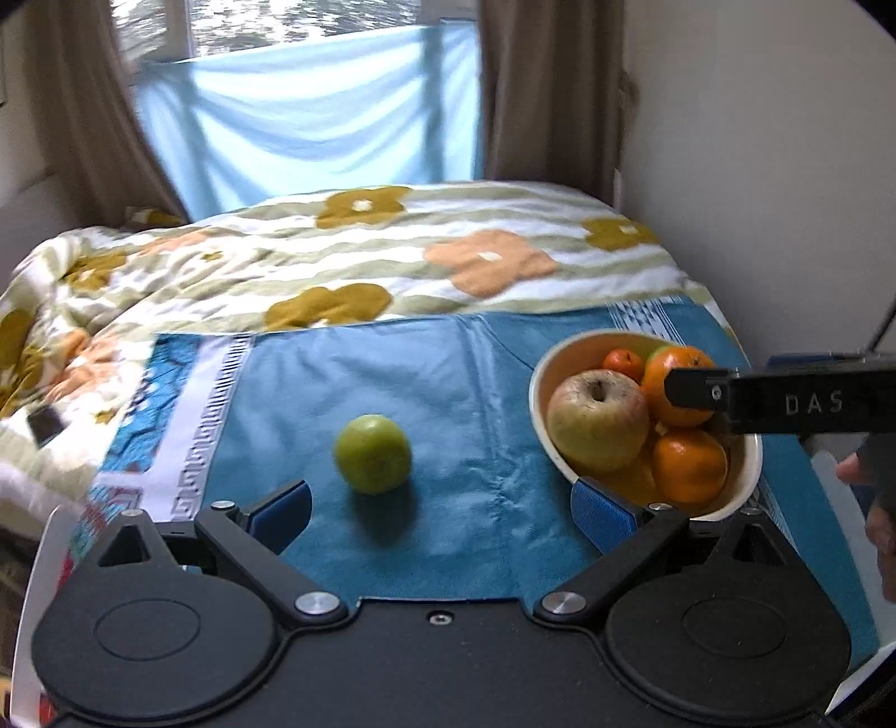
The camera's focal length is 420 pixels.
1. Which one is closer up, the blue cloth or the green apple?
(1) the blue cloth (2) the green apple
2
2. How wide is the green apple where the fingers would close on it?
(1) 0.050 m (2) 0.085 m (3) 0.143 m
1
